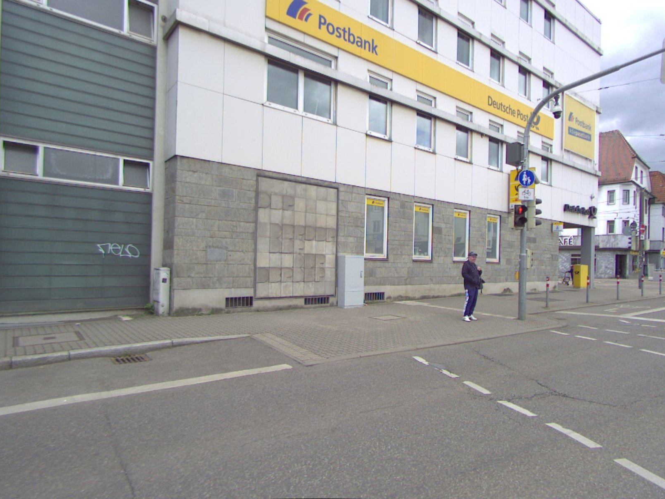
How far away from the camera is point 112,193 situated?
9.24 metres

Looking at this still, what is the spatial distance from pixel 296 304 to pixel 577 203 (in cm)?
1908

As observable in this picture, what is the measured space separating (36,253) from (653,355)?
11.4 metres

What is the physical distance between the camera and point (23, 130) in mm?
8161

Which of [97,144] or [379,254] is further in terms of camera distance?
[379,254]

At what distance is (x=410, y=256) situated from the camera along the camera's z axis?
1422 cm

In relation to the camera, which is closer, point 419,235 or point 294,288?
point 294,288

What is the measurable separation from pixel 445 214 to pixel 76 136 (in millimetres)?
11876

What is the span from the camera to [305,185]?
448 inches

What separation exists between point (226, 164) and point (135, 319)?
4.02 meters

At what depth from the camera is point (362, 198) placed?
12.7 metres

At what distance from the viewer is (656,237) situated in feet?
163

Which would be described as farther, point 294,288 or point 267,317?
point 294,288

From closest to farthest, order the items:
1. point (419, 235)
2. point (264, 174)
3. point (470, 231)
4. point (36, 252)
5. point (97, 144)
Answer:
point (36, 252) → point (97, 144) → point (264, 174) → point (419, 235) → point (470, 231)

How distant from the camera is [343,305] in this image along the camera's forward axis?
1152cm

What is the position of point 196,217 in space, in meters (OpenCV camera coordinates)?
(-3.17, -0.72, 9.44)

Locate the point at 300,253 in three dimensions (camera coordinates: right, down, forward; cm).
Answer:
(-88, 12, 1124)

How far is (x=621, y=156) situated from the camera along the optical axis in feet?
146

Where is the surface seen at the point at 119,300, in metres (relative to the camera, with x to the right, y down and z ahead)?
(-4.90, 1.11, 9.25)

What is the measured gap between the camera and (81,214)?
8.80 m

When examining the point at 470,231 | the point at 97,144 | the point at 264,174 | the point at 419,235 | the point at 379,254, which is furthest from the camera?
the point at 470,231

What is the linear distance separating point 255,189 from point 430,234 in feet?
23.5

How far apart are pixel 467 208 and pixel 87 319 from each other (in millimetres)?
13544
